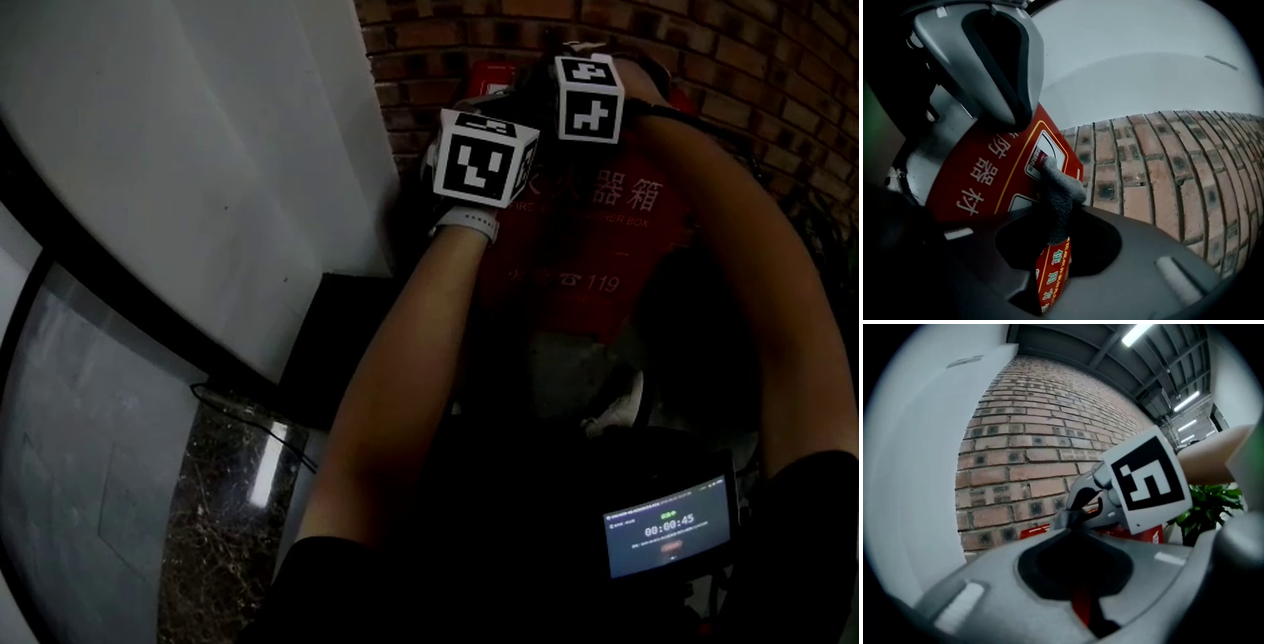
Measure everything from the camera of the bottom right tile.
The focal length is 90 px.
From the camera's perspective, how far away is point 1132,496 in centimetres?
7.4

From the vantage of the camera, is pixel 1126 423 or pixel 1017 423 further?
pixel 1126 423

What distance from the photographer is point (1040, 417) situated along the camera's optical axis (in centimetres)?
36.2

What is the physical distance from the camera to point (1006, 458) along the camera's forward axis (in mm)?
266

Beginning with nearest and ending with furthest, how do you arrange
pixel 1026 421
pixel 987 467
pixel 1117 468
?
pixel 1117 468 < pixel 987 467 < pixel 1026 421

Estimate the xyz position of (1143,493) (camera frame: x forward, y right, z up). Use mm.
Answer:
(65, 63, -9)

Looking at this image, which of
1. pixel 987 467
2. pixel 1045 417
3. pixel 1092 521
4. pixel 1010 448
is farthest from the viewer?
pixel 1045 417

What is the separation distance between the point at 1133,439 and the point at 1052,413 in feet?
1.53

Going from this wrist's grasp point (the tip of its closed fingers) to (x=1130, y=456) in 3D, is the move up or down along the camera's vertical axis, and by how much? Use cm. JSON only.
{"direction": "up", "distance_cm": 7.6}

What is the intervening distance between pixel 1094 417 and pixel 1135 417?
1.21 metres

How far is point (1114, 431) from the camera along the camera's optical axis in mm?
586

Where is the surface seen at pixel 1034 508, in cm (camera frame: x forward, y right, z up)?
(26.6, -9.6, -7.8)

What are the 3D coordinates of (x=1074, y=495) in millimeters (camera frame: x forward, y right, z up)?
(171, 13, -24)

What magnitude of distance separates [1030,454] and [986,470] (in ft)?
0.49

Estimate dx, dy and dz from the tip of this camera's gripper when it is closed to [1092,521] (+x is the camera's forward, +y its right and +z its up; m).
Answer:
(0.036, 0.033, -0.011)

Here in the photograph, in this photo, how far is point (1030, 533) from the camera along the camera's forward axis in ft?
0.64

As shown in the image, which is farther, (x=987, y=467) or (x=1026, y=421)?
(x=1026, y=421)

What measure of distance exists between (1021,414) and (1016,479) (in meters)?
0.29

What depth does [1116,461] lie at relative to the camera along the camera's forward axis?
8.4 centimetres

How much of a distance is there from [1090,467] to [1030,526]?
314 millimetres

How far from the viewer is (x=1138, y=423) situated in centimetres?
100.1

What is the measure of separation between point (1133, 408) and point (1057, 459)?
210.7 centimetres

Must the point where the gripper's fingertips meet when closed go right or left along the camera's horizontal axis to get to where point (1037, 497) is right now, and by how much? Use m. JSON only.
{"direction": "left", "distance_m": 0.099}

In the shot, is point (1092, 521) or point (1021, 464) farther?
point (1021, 464)

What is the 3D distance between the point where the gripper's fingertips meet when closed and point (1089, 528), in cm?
5.5

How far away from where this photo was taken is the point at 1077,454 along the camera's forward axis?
0.38 metres

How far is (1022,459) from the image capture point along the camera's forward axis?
0.29 metres
